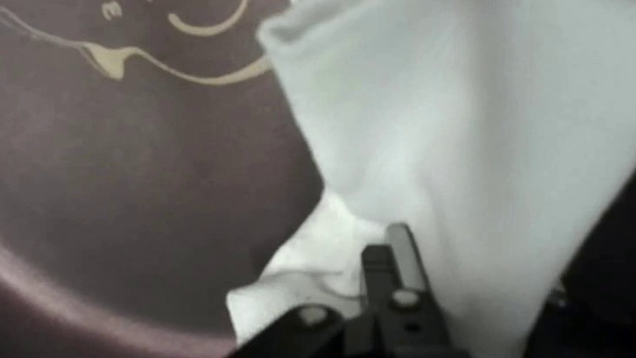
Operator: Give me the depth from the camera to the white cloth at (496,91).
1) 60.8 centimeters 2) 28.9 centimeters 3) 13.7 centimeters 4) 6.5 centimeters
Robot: 3
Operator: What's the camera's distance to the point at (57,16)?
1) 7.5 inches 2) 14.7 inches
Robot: 1
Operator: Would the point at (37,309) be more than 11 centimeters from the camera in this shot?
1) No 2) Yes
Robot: 2
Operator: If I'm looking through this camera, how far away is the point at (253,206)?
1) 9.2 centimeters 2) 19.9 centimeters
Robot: 2
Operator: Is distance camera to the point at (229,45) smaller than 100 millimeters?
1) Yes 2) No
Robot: 2
